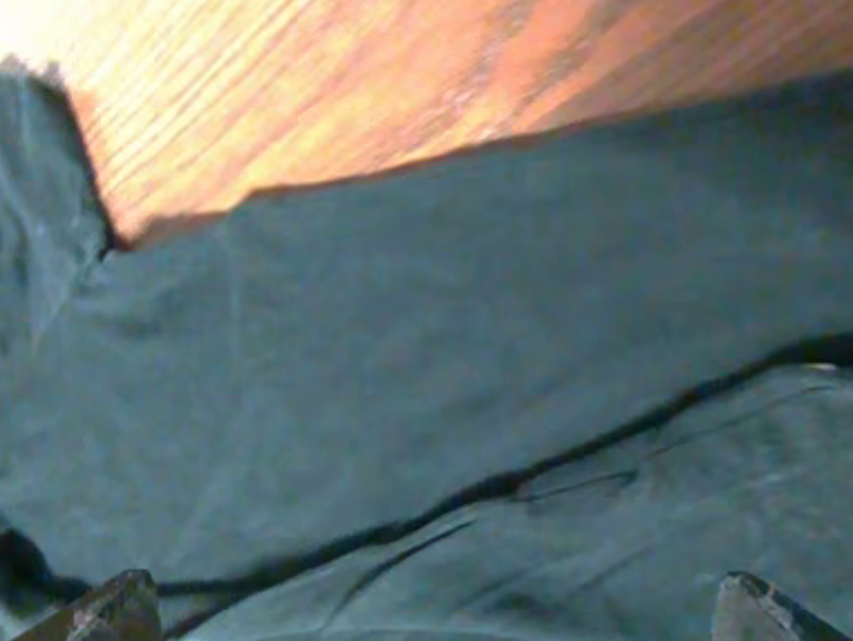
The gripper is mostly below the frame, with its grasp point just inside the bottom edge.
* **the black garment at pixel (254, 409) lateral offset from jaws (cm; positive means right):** -6.9
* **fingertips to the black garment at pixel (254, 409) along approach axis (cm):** 17.0
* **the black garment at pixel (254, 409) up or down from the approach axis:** down
